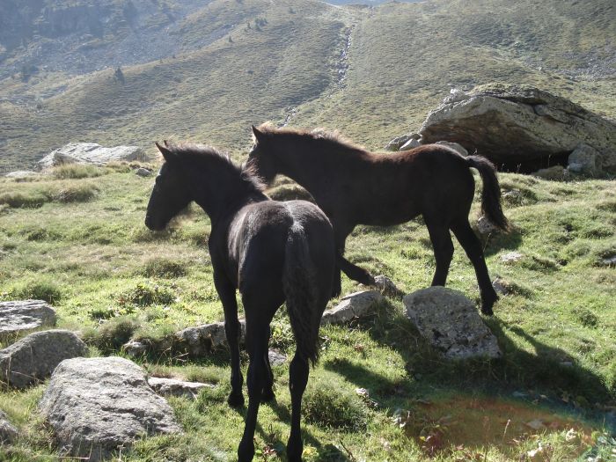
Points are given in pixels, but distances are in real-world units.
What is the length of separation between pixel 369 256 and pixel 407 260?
34.9 inches

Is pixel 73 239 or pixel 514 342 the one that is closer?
pixel 514 342

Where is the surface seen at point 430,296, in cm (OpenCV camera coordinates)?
(185, 98, 740)

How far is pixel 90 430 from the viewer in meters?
4.30

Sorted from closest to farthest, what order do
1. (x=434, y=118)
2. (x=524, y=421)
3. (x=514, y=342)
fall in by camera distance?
1. (x=524, y=421)
2. (x=514, y=342)
3. (x=434, y=118)

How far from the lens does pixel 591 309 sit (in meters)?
8.22

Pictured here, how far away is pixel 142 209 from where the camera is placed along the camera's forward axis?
16.4m

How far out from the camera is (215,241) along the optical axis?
608 cm

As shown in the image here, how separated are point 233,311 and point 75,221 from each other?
10.6m

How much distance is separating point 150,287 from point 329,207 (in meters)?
3.75

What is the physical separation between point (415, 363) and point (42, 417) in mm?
4607

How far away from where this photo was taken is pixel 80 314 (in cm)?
844

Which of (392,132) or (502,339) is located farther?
(392,132)

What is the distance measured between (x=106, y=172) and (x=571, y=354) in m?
20.9

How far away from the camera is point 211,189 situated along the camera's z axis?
6820 mm

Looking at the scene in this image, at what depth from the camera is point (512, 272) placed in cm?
986

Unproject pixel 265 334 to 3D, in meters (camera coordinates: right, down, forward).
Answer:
(-0.41, 1.00, 4.73)

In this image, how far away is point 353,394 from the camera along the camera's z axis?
5.89 m

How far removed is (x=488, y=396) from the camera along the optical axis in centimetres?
623

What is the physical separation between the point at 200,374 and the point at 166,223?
2665 mm

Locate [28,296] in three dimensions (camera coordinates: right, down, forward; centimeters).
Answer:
(-532, 124, 937)

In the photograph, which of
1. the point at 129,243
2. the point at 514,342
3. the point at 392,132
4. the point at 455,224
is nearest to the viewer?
the point at 514,342
